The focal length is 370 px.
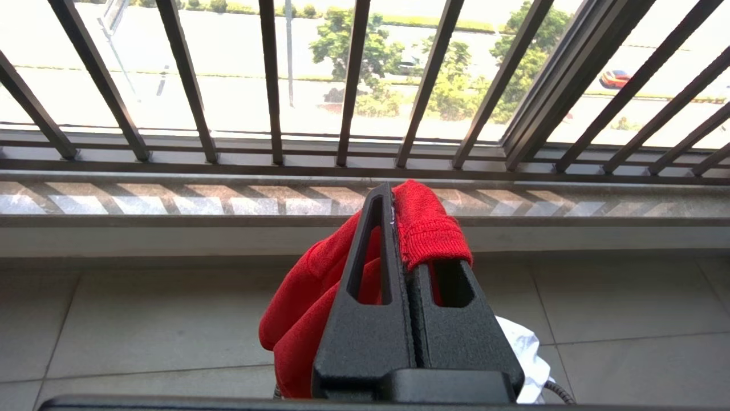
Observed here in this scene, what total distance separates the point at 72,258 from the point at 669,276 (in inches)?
66.93

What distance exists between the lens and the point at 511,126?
0.859 metres

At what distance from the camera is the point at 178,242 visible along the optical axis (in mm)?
843

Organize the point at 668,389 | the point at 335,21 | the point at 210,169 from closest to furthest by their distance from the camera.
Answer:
the point at 335,21 < the point at 210,169 < the point at 668,389

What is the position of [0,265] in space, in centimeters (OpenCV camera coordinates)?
(-83.8, 12.4, 84.4)

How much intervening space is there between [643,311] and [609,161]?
0.499 m

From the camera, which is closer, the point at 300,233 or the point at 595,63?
the point at 595,63

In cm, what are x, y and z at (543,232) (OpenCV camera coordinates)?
(48.6, 5.6, 100.8)

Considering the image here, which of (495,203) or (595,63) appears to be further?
(495,203)

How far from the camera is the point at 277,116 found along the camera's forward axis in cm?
67.1

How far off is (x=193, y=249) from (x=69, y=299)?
0.297m

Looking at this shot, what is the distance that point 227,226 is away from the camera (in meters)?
0.816

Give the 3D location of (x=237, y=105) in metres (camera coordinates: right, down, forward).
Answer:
(-0.249, -0.205, 0.715)

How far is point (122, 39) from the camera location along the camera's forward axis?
0.568m

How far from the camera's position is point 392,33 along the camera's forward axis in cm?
59.0

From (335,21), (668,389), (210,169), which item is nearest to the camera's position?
(335,21)

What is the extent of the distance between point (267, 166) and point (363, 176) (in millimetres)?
205

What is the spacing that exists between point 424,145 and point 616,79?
0.400m

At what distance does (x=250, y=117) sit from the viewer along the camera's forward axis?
0.744 meters

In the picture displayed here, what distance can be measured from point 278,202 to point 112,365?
1.596 feet

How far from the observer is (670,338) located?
41.85 inches

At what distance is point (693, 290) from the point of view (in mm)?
1169

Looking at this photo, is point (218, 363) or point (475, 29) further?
point (218, 363)
